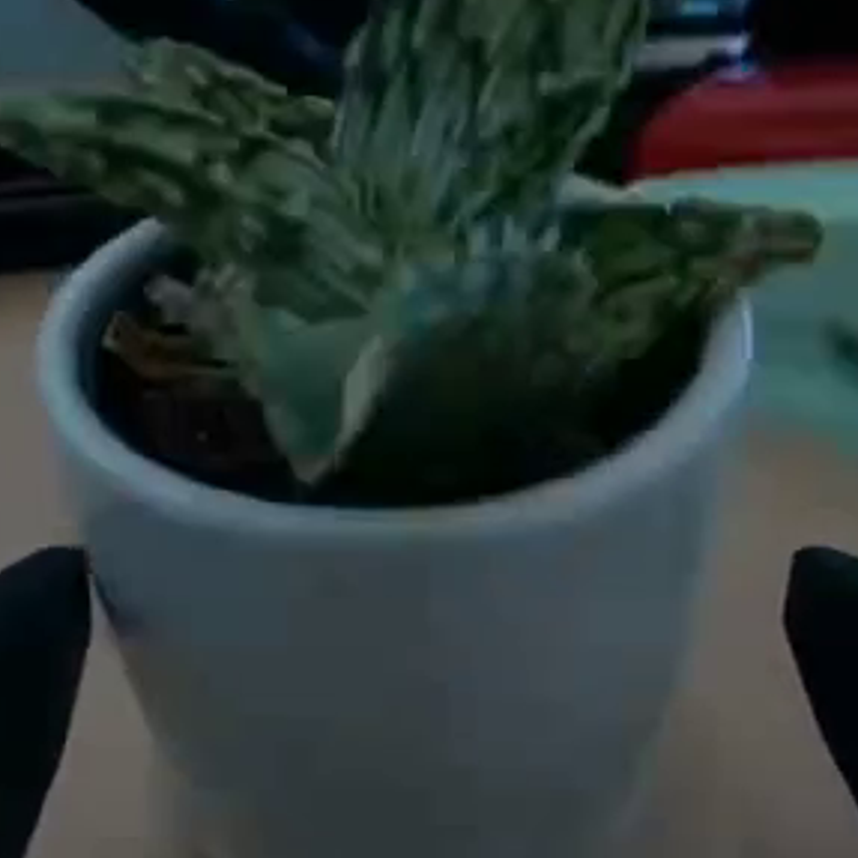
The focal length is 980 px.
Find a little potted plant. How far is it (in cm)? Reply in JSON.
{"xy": [399, 745], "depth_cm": 9.2}
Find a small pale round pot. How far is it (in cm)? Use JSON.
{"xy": [405, 662], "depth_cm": 8.5}
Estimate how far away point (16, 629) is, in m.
0.09
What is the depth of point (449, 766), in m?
0.09
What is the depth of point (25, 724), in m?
0.09
